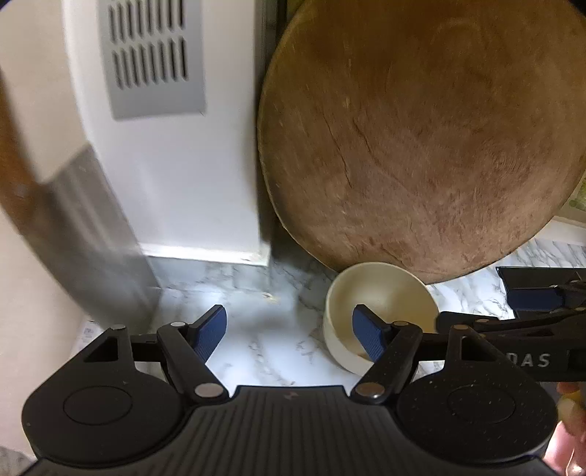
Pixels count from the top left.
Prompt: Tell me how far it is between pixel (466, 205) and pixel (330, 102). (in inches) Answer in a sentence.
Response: distance from pixel (466, 205) to pixel (330, 102) is roughly 6.5 in

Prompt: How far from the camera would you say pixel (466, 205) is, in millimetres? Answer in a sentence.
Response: In this image, the depth of pixel (466, 205) is roughly 217 mm.

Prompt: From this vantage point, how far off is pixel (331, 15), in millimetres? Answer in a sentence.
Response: From where the picture was taken, pixel (331, 15) is about 104 mm away.

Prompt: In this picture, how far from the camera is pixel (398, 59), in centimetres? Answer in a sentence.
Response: The range from the camera to pixel (398, 59) is 12.3 cm.

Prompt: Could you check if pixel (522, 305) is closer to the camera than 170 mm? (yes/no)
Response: No

